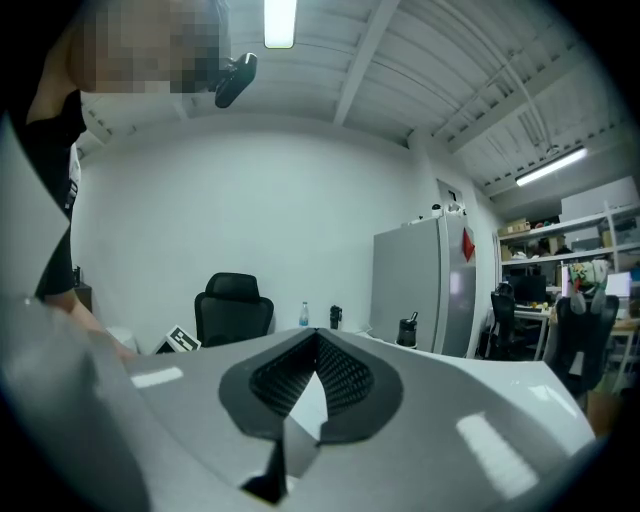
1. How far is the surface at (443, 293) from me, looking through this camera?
I'd say 22.3 inches.
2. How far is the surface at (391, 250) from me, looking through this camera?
I'd say 36.2 inches.
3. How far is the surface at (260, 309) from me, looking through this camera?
I'd say 36.2 inches.
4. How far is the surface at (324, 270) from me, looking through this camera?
I'd say 43.3 inches.
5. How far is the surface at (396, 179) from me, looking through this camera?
I'd say 52.8 inches.
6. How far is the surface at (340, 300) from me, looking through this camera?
I'd say 43.2 inches.
